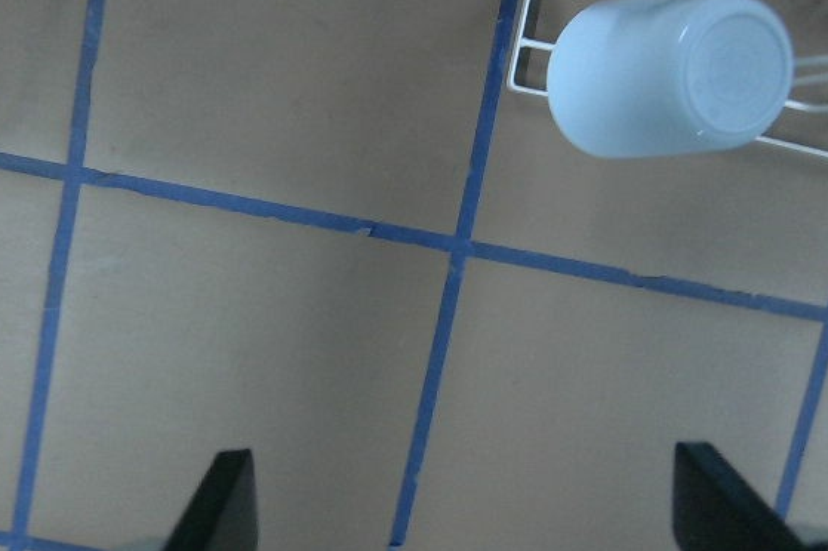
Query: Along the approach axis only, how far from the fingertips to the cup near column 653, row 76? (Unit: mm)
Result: 112 millimeters
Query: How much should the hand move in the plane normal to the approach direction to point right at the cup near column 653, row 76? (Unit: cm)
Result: 8.0 centimeters right / 9.8 centimeters up
